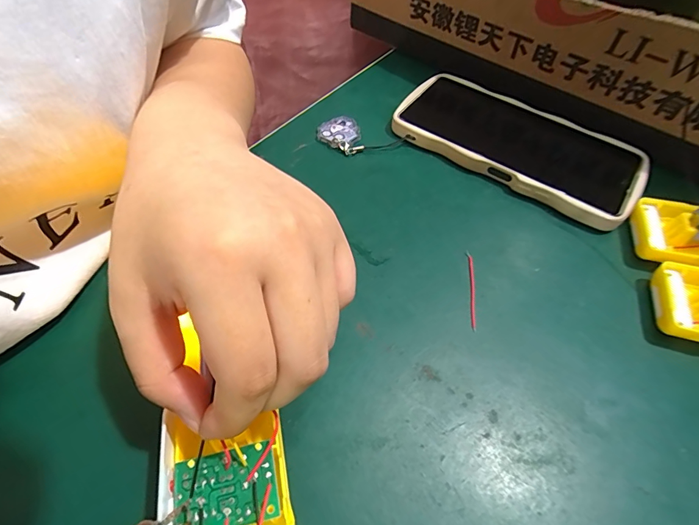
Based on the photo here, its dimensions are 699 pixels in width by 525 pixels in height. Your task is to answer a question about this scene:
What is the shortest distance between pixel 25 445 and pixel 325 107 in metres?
0.269

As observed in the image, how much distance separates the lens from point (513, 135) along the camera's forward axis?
33.5 centimetres

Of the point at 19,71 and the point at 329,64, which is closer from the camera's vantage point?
the point at 19,71

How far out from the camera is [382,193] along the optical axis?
0.859 ft

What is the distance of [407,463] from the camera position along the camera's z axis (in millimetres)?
173

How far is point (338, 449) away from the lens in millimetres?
175

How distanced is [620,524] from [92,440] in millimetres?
224

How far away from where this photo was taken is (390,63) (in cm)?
37.1

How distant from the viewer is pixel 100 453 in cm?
17.1

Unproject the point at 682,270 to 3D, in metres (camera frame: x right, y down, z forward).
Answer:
(0.182, 0.004, 0.219)

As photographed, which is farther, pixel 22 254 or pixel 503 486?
pixel 22 254

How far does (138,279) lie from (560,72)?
0.303 m

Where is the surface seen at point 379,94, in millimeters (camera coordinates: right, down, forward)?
(25, -138, 329)

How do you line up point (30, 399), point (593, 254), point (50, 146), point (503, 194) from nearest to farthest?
point (50, 146), point (30, 399), point (593, 254), point (503, 194)

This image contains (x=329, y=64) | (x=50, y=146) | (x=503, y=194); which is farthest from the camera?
(x=329, y=64)

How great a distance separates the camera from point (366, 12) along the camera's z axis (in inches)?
14.02

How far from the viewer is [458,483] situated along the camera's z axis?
0.553 ft

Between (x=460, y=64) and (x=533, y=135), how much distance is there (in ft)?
0.271

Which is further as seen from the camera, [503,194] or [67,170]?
[503,194]

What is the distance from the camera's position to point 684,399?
0.628 ft

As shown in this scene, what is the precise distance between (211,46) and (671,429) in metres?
0.337

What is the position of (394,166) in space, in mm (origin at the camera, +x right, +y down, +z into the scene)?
(32, -67, 277)

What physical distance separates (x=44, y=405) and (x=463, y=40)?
14.02 inches
